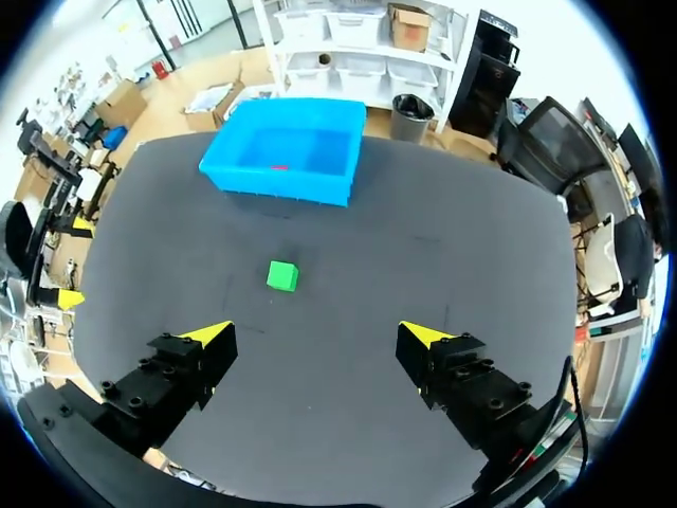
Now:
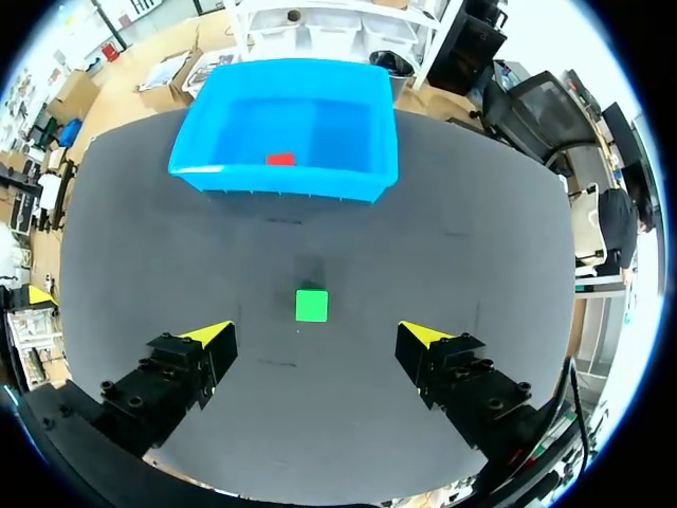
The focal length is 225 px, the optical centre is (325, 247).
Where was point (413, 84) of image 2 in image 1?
[435, 127]
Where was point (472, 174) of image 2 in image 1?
[447, 189]
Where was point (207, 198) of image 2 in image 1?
[225, 196]
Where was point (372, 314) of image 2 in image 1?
[335, 297]
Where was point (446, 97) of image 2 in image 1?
[468, 141]
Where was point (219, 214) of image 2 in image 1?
[231, 207]
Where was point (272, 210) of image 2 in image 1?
[269, 207]
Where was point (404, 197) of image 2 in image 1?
[376, 204]
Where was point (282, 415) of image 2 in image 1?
[244, 381]
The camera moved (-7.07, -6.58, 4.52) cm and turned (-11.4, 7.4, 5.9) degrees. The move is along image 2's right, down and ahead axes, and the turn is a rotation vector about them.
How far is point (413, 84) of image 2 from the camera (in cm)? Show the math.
In image 1: (435, 127)
Lens distortion: too large to triangulate
Depth ≈ 109.0 cm
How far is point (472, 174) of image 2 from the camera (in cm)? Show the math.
In image 1: (447, 189)
Lens distortion: too large to triangulate
Depth ≈ 25.9 cm
